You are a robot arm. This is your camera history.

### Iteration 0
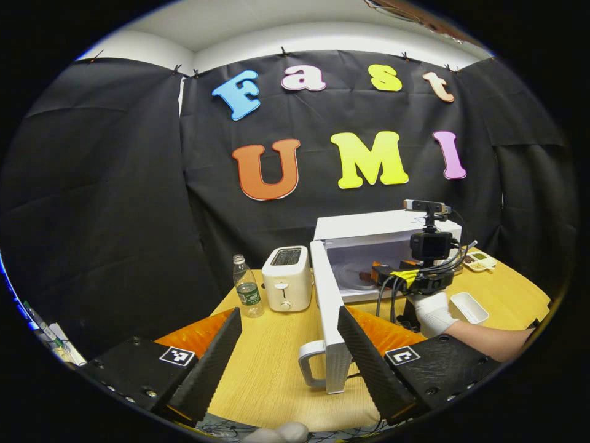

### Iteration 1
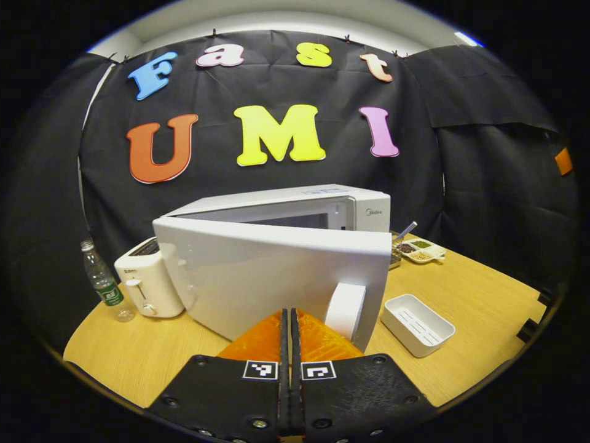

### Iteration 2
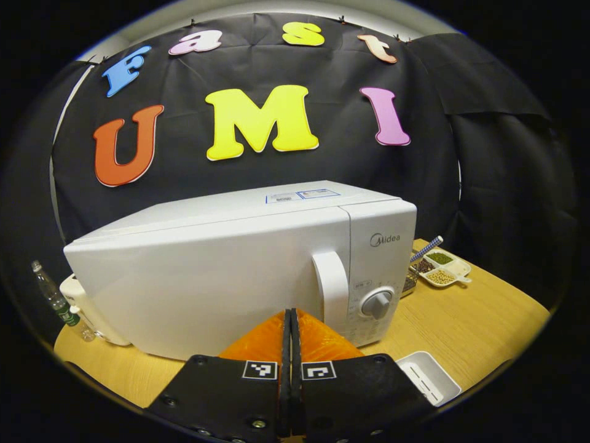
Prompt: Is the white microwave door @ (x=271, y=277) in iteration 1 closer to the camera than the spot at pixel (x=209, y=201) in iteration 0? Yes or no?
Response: Yes

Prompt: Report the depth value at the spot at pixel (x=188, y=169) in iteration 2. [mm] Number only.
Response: 500

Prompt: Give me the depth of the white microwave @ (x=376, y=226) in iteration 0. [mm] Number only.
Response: 491

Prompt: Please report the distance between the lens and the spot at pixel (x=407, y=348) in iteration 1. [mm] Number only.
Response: 202

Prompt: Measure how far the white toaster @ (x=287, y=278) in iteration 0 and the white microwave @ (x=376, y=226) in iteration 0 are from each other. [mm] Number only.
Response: 278

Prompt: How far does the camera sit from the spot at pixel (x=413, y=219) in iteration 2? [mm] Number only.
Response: 148

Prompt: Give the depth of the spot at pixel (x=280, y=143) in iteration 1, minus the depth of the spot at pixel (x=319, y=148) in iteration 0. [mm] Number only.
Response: -113

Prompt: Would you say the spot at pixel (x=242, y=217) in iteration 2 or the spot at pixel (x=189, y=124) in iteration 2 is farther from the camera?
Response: spot at pixel (x=189, y=124) in iteration 2

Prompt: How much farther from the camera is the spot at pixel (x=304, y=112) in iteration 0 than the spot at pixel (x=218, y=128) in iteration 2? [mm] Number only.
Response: 276

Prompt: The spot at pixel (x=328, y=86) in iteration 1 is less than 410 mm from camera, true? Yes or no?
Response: No

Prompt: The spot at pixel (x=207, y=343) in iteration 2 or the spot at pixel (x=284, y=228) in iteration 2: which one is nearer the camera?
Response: spot at pixel (x=284, y=228) in iteration 2

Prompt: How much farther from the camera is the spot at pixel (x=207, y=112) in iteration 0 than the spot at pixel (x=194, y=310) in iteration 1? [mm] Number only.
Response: 469

